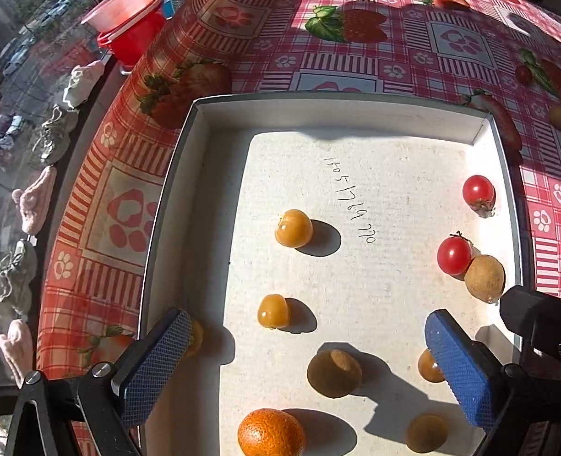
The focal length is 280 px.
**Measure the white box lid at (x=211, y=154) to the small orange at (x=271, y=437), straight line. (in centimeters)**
18.5

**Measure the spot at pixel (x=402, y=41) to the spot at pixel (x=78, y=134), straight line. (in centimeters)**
116.4

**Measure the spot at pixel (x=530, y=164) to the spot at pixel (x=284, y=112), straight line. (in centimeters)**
20.3

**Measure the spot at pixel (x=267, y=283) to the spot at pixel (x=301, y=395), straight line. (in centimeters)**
7.1

